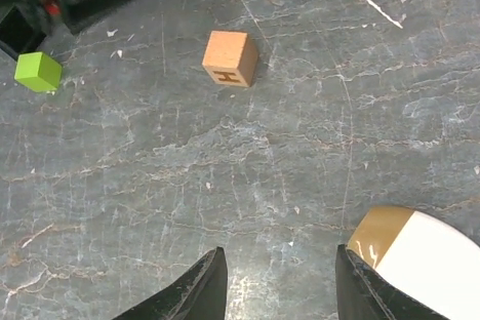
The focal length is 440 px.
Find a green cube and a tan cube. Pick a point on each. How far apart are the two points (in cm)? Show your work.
Green cube: pixel (38, 69), depth: about 37.9 cm
Tan cube: pixel (231, 57), depth: about 32.5 cm
Offset across the image: about 17.3 cm
Depth offset = 37.9 - 32.5 = 5.4 cm
Distance = sqrt(offset across the image^2 + depth offset^2) = sqrt(17.3^2 + 5.4^2) = 18.1 cm
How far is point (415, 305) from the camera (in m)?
0.096
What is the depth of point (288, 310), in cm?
30.1
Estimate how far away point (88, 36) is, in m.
0.406
